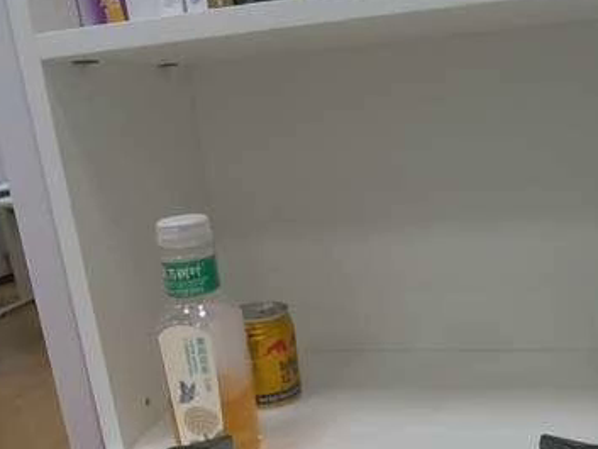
Question: Order the small can near (x=268, y=353) and the orange drink bottle near (x=197, y=346) by distance to the camera: which is closest?
Answer: orange drink bottle

Question: Tell me which of the spot at (x=251, y=315) and the spot at (x=234, y=343) is more distant from the lens.
Answer: spot at (x=251, y=315)

Question: Give the depth of the spot at (x=453, y=368) relative to the camera. Use m. Number only.
Answer: 0.663

Question: Depth estimate for the spot at (x=5, y=72), please. Use m. Number only.
Answer: 0.806

